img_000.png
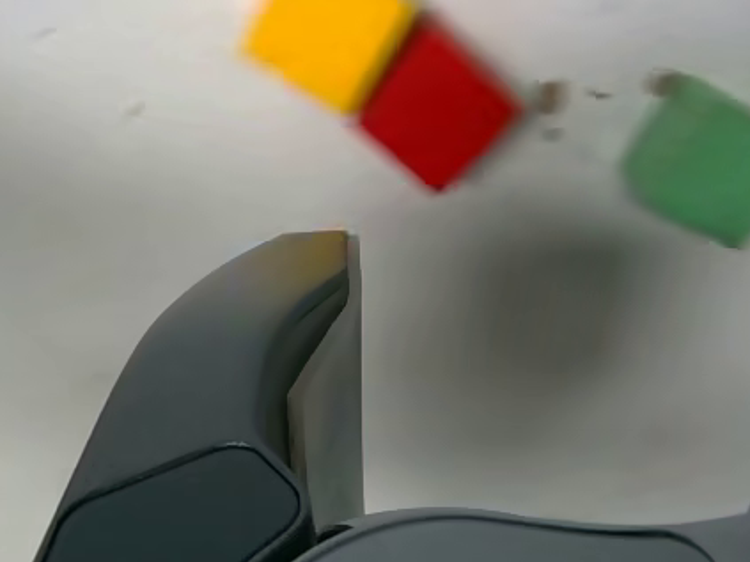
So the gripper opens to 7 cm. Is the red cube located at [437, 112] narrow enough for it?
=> yes
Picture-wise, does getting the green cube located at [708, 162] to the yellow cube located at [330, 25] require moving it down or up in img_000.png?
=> up
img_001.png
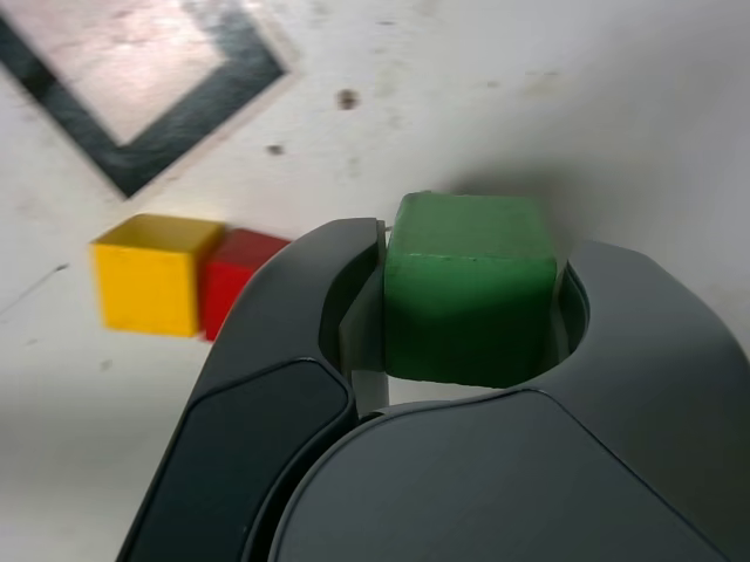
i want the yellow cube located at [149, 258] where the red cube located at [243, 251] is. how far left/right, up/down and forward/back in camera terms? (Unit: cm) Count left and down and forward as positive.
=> -3.4, -0.4, +1.5
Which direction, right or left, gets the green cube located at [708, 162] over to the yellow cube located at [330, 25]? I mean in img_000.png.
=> left
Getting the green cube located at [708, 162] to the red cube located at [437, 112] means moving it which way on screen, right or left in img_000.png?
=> left
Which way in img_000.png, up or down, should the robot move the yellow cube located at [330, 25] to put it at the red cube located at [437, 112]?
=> down
